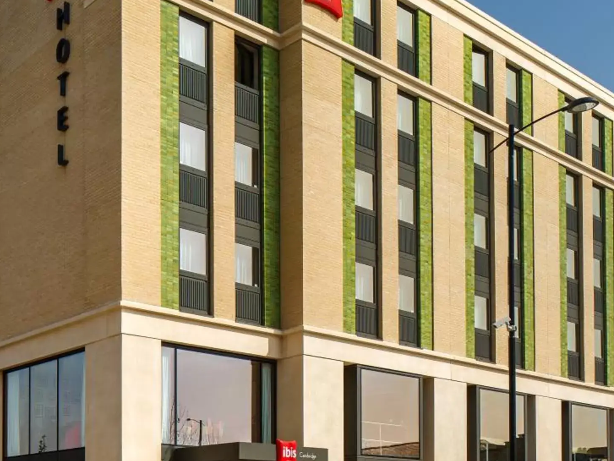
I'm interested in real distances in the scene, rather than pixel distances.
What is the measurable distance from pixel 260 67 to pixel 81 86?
601 cm

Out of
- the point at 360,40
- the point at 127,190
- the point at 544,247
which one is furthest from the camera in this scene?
the point at 544,247

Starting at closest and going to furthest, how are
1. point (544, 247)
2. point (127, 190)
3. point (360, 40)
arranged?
1. point (127, 190)
2. point (360, 40)
3. point (544, 247)

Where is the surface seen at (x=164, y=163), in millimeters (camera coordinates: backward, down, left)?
(-35292, -1978, 4211)

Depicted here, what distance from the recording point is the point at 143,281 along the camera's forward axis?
34119 mm

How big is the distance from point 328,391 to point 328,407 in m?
0.49

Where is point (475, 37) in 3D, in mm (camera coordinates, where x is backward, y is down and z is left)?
(-48195, -7627, -6629)

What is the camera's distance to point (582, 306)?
53735mm

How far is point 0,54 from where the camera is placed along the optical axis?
41.9m

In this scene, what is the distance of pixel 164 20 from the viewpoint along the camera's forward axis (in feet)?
118

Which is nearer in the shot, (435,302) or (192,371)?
(192,371)

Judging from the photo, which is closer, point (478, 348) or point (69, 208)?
point (69, 208)

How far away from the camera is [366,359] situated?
3994 centimetres

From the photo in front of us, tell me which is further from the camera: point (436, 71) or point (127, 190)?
point (436, 71)

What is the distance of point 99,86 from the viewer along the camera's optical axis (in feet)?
116

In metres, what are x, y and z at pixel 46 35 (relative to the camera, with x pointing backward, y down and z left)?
(-38.79, -6.39, 8.52)

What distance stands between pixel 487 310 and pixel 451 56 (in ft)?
32.4

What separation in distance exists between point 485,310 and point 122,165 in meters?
18.7

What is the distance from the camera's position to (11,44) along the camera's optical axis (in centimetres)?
4109

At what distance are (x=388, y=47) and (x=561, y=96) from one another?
13730mm

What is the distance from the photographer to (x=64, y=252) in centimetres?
3668

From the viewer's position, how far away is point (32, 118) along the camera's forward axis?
39.2 metres

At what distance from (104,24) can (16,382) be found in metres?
12.5
